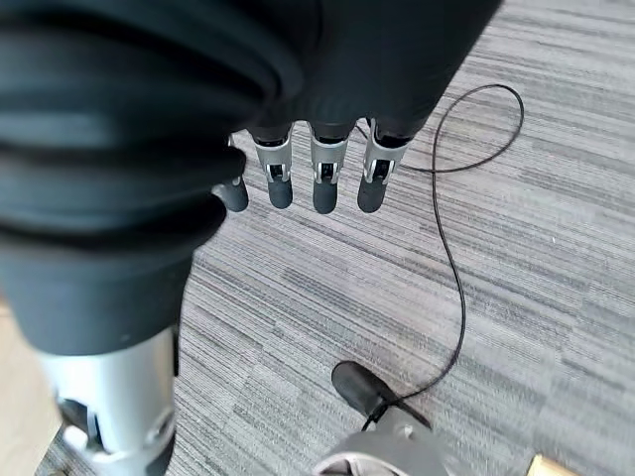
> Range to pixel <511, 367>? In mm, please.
515 millimetres
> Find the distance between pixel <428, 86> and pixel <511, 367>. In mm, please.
581 millimetres
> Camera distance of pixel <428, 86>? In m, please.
0.082 metres
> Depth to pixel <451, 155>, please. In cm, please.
61.4 centimetres
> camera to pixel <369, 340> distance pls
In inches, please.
22.9 inches
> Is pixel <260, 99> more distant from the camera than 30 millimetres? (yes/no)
Yes
